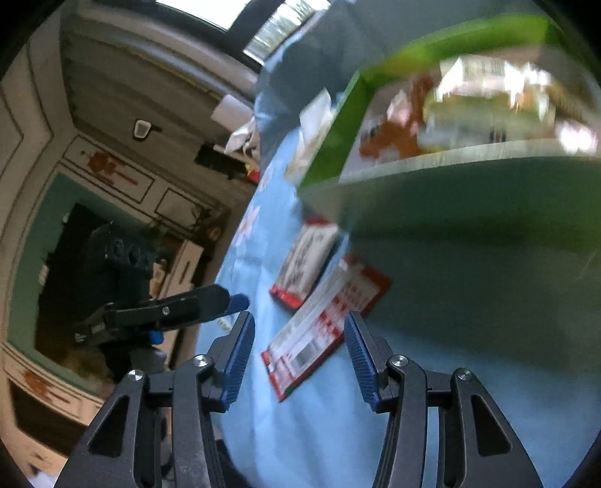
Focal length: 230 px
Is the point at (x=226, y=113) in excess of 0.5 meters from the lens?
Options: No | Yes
Yes
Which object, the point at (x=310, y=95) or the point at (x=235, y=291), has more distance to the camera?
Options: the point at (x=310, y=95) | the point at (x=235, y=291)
the point at (x=310, y=95)
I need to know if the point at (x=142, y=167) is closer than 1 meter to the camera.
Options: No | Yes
No
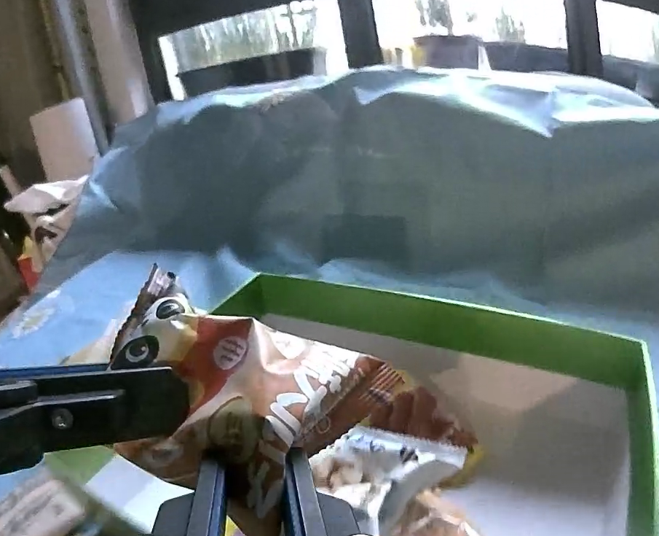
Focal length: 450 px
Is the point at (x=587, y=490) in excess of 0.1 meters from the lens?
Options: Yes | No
Yes
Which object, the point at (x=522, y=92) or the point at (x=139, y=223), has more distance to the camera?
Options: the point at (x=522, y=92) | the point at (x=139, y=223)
the point at (x=139, y=223)
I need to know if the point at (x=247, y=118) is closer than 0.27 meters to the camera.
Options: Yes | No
No
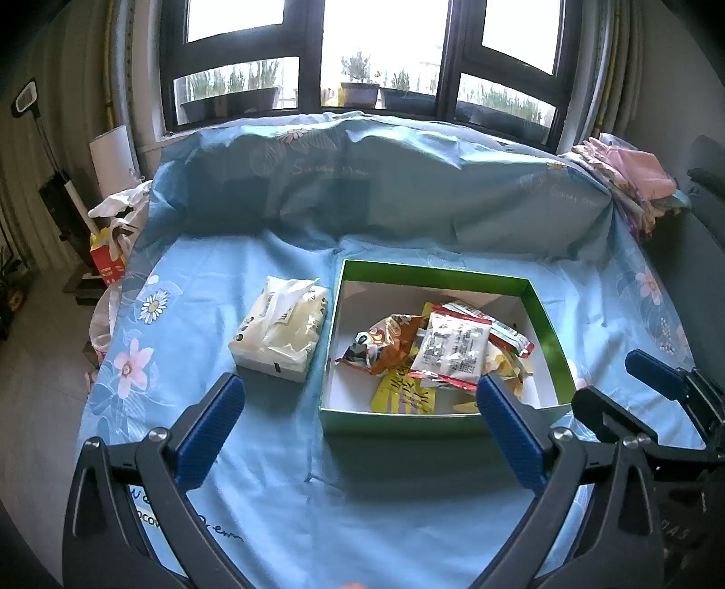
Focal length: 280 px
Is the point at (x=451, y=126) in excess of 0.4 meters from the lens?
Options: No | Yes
Yes
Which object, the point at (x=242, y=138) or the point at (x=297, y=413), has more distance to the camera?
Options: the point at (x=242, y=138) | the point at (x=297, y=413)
the point at (x=242, y=138)
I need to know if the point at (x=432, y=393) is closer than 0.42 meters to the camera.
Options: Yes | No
Yes
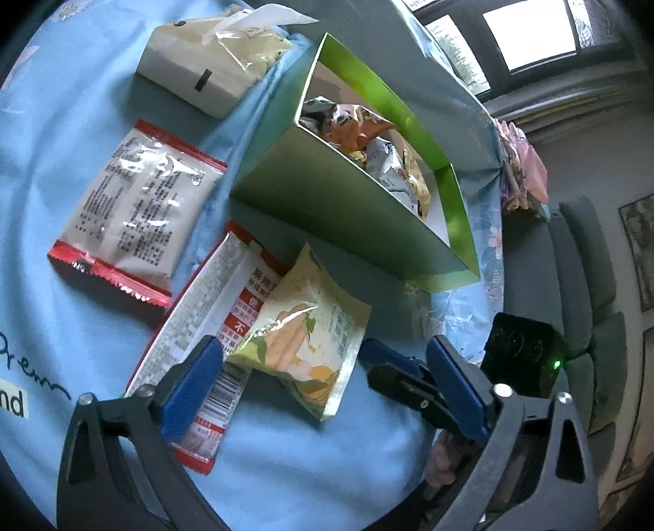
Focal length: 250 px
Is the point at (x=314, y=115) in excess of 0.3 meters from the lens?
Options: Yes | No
No
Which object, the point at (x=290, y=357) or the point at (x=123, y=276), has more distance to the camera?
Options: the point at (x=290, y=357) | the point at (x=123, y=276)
the point at (x=290, y=357)
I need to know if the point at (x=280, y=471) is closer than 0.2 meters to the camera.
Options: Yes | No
Yes
